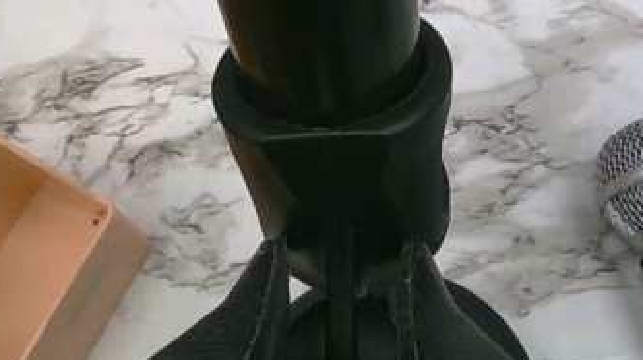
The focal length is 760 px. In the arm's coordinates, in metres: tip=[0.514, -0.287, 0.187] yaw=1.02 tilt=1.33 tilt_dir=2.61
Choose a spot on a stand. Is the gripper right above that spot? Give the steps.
Stand: at (334, 140)
Going straight down, the gripper lands at: (351, 260)
Gap right in the image: about 0.000 m
Gap up in the image: about 0.009 m
Image right, in the arm's axes = (cos(yaw), sin(yaw)) = (cos(1.02), sin(1.02)) = (0.523, 0.852)
Image up, in the arm's axes = (-sin(yaw), cos(yaw)) = (-0.852, 0.523)
Move = gap right * image right + gap up * image up = 0.000 * (0.523, 0.852) + 0.009 * (-0.852, 0.523) = (-0.008, 0.005) m
Target = tip + move = (0.514, -0.287) + (-0.008, 0.005) = (0.506, -0.282) m
Distance to move = sqrt((-0.008)^2 + 0.005^2) = 0.009 m
Lined up (within 0.02 m)? 0.009 < 0.02, so yes
